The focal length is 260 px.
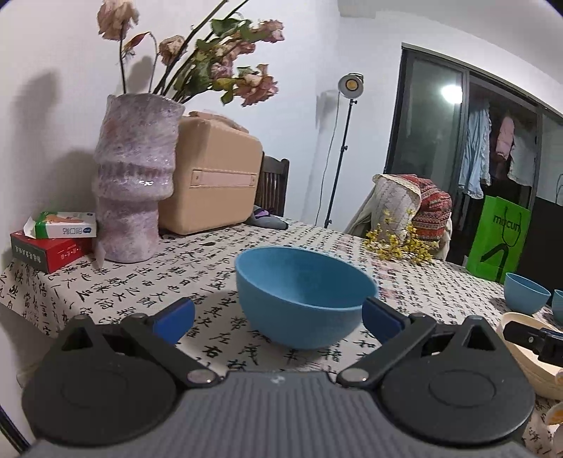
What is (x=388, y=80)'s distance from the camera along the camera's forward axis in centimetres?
191.7

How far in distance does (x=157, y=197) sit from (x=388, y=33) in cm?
266.9

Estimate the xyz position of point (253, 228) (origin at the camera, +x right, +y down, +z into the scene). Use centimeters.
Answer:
(-7.2, -1.8, 73.3)

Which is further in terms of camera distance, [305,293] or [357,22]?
[357,22]

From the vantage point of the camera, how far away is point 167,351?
69 millimetres

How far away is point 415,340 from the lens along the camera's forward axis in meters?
0.073

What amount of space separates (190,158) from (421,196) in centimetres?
117.9

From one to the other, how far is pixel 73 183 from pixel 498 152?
346.7 cm

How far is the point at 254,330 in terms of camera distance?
27.6 cm

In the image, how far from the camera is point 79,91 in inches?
12.60

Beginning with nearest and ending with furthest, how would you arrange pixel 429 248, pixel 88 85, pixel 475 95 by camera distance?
pixel 88 85 < pixel 429 248 < pixel 475 95

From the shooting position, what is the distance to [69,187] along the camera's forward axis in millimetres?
368

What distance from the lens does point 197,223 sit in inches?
21.12

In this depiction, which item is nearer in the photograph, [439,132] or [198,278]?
[198,278]

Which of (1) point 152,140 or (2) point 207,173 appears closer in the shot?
(1) point 152,140

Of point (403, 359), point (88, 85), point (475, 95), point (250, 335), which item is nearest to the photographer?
point (403, 359)

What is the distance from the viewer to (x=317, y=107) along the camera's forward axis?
1908 millimetres

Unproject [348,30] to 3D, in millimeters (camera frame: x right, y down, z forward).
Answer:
(669, -1979, 1918)

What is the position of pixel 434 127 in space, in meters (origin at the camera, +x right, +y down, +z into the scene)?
(1.432, -0.982, 1.971)

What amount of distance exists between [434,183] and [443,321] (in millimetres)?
2133

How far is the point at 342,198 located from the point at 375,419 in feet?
6.950

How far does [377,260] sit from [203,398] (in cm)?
67.6

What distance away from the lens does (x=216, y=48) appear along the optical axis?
394mm
